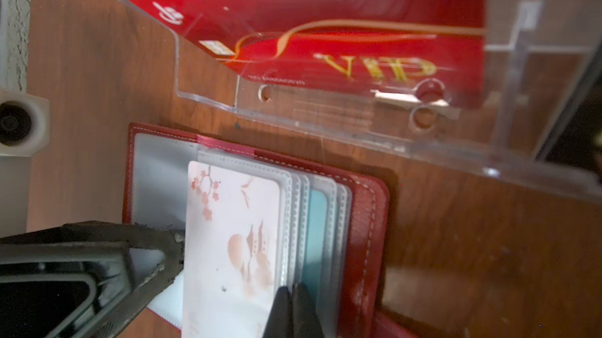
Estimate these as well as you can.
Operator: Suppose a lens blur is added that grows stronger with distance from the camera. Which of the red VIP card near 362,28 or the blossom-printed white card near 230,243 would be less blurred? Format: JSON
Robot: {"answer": "the red VIP card"}
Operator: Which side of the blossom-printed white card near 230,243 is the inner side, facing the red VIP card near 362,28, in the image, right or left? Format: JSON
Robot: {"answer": "right"}
